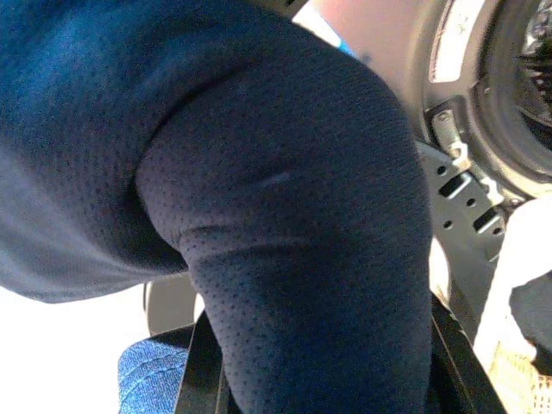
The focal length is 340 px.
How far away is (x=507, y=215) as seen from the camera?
36.4 cm

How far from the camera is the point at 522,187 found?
37.4 centimetres

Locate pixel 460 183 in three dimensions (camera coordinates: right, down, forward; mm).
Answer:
(185, -28, 335)

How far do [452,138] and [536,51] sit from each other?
3.77 inches

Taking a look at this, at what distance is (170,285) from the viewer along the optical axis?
13.72 inches

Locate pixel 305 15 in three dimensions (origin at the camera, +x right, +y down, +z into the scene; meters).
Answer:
(0.027, -0.171, 0.294)

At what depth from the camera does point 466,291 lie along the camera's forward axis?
1.232 feet

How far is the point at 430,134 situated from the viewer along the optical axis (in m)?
0.35

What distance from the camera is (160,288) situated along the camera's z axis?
34.8 cm

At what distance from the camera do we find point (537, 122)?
32.1 cm

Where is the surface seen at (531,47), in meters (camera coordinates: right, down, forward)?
(0.212, -0.136, 0.276)

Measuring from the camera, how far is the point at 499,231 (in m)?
0.36

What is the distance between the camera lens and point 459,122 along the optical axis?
0.34 meters
